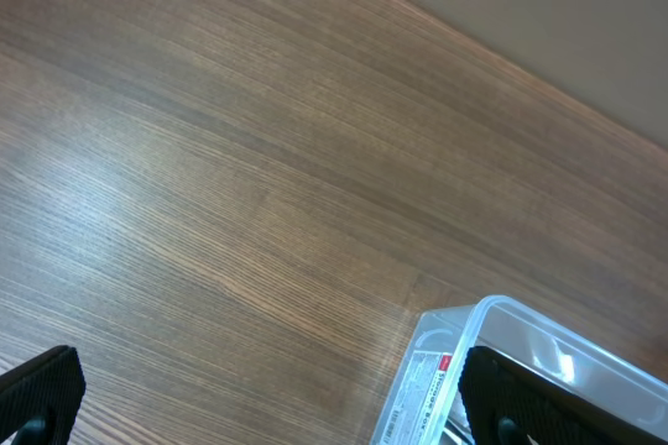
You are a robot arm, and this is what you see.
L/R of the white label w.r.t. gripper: right
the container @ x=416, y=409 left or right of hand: right
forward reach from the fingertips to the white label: 6.0 inches
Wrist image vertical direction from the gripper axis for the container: down
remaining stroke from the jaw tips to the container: 5.2 inches
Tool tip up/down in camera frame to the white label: down
